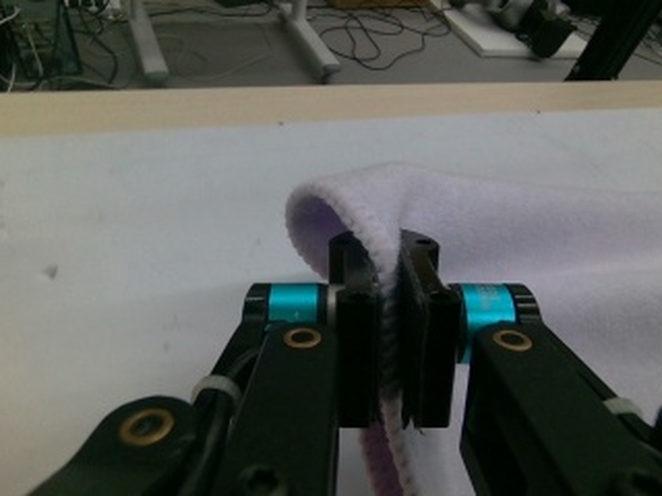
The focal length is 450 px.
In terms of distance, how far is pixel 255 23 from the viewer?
1797 millimetres

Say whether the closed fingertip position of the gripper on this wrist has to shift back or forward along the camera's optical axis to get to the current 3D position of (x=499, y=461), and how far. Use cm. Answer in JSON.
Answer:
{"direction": "back", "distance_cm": 4.6}

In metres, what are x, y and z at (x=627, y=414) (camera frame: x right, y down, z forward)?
(0.040, 0.023, 0.060)

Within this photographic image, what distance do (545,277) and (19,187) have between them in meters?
0.24

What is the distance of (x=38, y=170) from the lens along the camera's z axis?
0.21m

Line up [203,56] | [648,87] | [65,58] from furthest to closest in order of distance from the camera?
[203,56] > [65,58] > [648,87]

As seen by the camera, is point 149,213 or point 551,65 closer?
point 149,213

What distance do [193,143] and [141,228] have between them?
0.221 feet

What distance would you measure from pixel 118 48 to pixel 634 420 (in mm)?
1736

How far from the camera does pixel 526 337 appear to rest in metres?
0.07

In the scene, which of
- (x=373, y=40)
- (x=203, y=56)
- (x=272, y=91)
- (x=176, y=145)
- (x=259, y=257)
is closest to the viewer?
(x=259, y=257)

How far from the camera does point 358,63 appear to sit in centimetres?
175.2

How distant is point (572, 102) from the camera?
378 millimetres

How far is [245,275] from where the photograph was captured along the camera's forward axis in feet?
0.64

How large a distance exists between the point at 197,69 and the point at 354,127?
4.583 ft

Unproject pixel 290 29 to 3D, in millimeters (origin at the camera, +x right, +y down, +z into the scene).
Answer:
(-157, -849, 1742)

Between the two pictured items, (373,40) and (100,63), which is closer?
(100,63)

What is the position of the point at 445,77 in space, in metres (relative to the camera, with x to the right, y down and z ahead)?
(0.463, -0.689, 1.802)

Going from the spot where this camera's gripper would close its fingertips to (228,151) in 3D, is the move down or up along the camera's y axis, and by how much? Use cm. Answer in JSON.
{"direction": "up", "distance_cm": 6.1}

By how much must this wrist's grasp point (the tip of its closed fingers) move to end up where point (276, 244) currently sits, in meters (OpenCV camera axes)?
(-0.036, -0.009, 0.095)

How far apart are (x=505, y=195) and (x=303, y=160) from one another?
11.8 cm

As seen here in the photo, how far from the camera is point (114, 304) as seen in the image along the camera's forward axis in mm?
175

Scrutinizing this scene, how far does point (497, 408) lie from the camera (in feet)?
0.21

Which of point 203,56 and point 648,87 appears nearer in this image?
point 648,87

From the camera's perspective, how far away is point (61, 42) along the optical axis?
126.9 centimetres

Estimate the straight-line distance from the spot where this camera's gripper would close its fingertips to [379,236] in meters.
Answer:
0.02

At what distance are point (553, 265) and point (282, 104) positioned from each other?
195 millimetres
